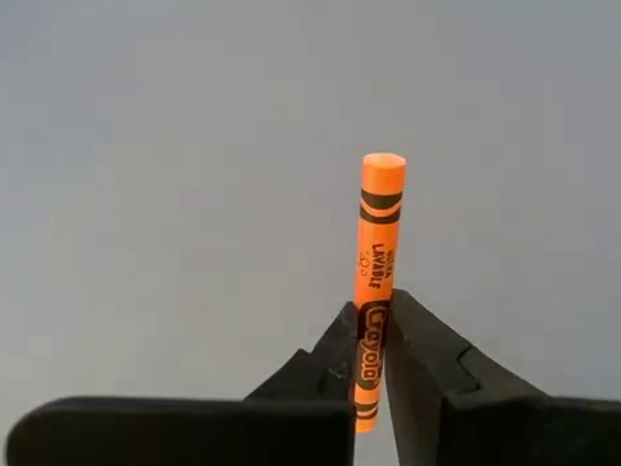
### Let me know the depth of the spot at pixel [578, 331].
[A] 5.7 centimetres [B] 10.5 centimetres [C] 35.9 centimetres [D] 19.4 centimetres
D

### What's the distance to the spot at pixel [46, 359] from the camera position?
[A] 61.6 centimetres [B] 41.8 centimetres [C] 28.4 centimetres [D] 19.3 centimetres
C

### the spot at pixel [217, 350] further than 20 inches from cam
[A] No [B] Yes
A

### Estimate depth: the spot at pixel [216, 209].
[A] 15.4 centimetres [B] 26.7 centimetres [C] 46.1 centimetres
B

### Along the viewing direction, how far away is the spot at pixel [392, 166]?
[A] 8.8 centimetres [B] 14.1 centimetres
A

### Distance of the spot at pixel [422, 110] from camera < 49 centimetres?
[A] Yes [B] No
A

